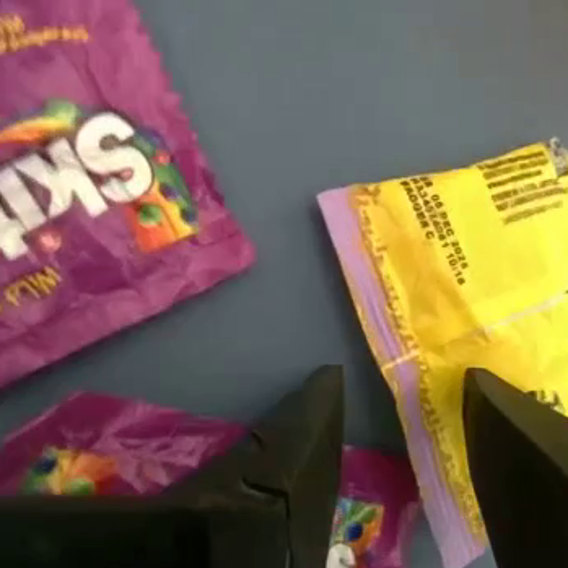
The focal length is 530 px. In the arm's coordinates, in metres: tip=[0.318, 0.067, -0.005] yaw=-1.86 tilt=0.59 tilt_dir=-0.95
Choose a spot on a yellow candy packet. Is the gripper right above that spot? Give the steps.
Yellow candy packet: at (476, 244)
Spot straight below the gripper: (409, 385)
Offset right in the picture ≈ 0.015 m
Offset up in the picture ≈ 0.030 m
Picture right, in the arm's axes = (cos(yaw), sin(yaw)) = (cos(-1.86), sin(-1.86)) = (-0.285, -0.958)
Picture up, in the arm's axes = (-sin(yaw), cos(yaw)) = (0.958, -0.285)
Move = offset right × picture right + offset up × picture up = 0.015 × (-0.285, -0.958) + 0.030 × (0.958, -0.285) = (0.024, -0.023) m
Goal = tip + move = (0.318, 0.067) + (0.024, -0.023) = (0.342, 0.044) m
Length of the move = √(0.024² + (-0.023)²) = 0.033 m
Lined up (within 0.02 m)? 0.033 ≥ 0.02, so no
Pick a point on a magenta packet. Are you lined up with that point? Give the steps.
Magenta packet: at (34, 225)
Spot straight below the gripper: (409, 385)
Offset right in the picture ≈ -0.068 m
Offset up in the picture ≈ 0.027 m
Picture right, in the arm's axes = (cos(yaw), sin(yaw)) = (cos(-1.86), sin(-1.86)) = (-0.285, -0.958)
Picture up, in the arm's axes = (-sin(yaw), cos(yaw)) = (0.958, -0.285)
Move = offset right × picture right + offset up × picture up = -0.068 × (-0.285, -0.958) + 0.027 × (0.958, -0.285) = (0.045, 0.057) m
Goal = tip + move = (0.318, 0.067) + (0.045, 0.057) = (0.363, 0.124) m
Length of the move = √(0.045² + 0.057²) = 0.073 m
Lined up (within 0.02 m)? 0.073 ≥ 0.02, so no
